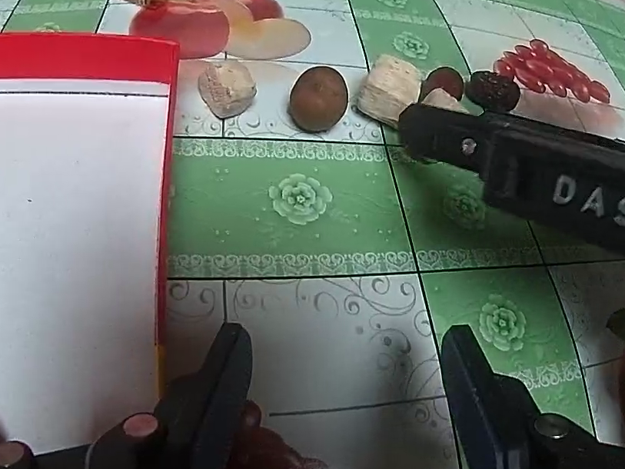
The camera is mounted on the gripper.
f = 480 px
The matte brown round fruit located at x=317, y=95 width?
About 2.3 cm
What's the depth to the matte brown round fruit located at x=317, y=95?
About 18.0 cm
